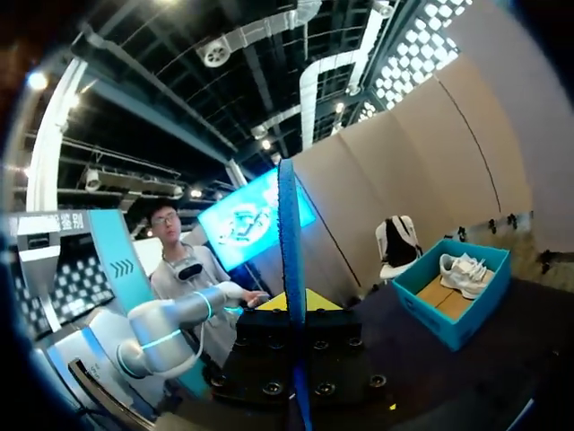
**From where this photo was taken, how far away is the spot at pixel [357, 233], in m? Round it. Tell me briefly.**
Looking through the camera, the spot at pixel [357, 233] is about 1.98 m away.

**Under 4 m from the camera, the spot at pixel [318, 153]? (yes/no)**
Yes.

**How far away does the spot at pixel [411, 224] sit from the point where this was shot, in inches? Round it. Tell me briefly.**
The camera sees the spot at pixel [411, 224] at a depth of 62 in.

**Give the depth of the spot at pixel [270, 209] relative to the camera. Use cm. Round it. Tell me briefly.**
The spot at pixel [270, 209] has a depth from the camera of 179 cm.

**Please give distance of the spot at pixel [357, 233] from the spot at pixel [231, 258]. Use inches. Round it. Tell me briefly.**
The distance from the spot at pixel [357, 233] to the spot at pixel [231, 258] is 53 in.

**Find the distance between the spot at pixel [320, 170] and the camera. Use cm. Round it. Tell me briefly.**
Relative to the camera, the spot at pixel [320, 170] sits at a depth of 195 cm.

